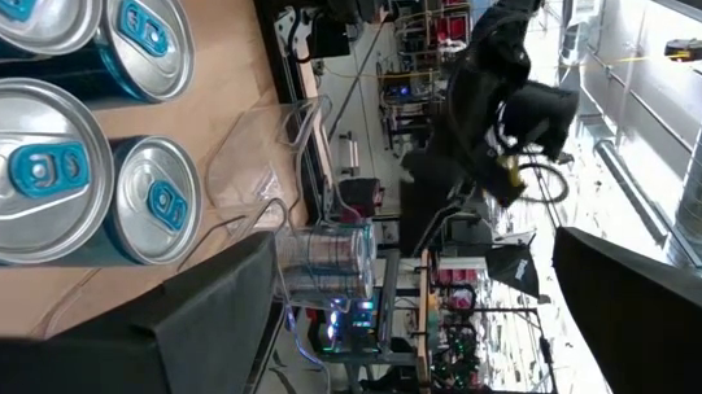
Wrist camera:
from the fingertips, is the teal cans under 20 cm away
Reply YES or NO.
YES.
